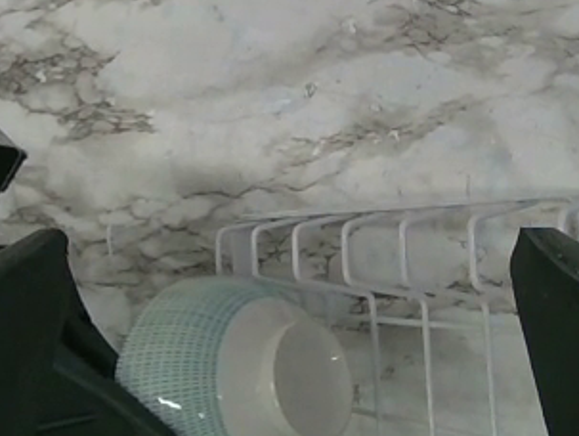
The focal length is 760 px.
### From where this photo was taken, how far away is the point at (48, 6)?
Around 19.6 in

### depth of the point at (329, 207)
Around 17.4 in

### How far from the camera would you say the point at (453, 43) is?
Around 16.6 in

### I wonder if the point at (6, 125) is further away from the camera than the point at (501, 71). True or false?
True

